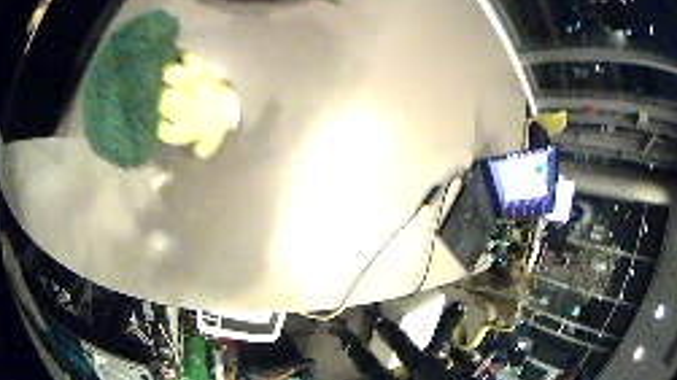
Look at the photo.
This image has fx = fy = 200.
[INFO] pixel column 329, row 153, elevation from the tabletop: 0 millimetres
